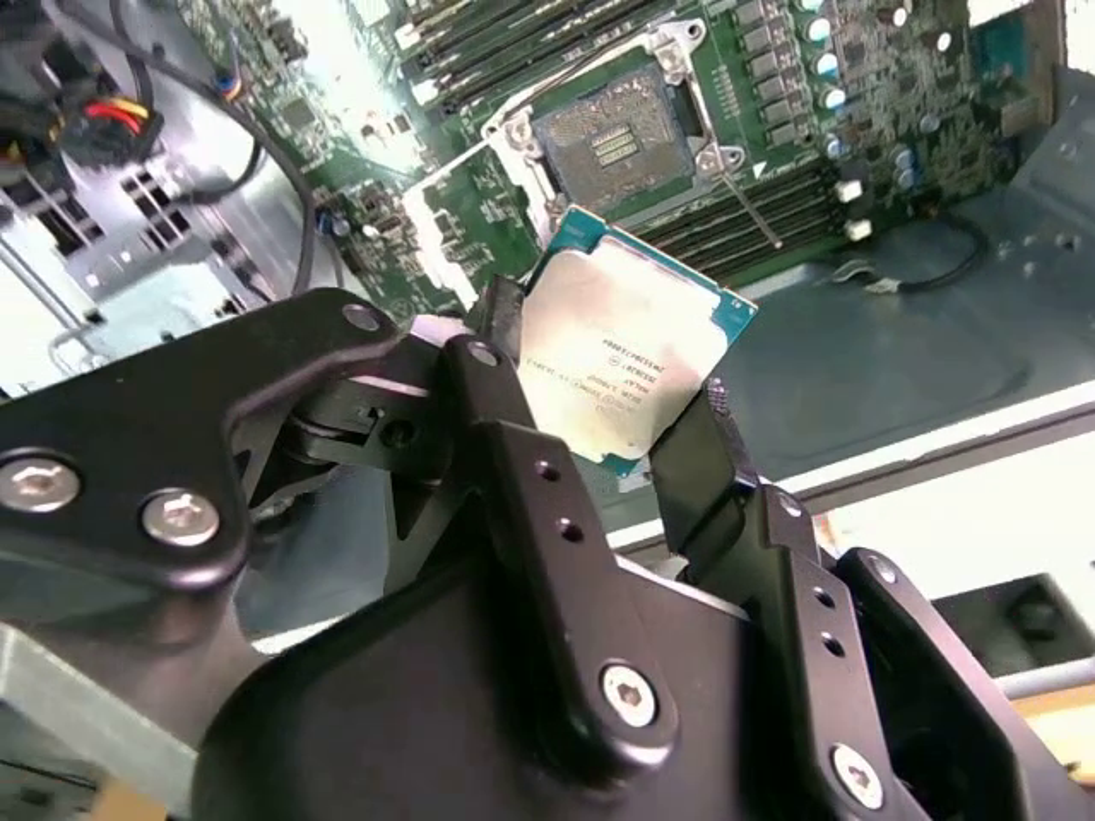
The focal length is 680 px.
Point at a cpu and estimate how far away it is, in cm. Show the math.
Pixel: (633, 351)
Edge pixels: (523, 297), (693, 394)
Size in the image = sqrt((693 - 523)^2 + (394 - 297)^2) = 196 px
True size: about 4.3 cm
Depth = focal length * true size / size in the image = 680 * 4.3 / 196 = 14.9 cm
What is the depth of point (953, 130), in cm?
29.5
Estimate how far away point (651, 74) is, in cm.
28.4
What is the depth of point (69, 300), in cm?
26.5
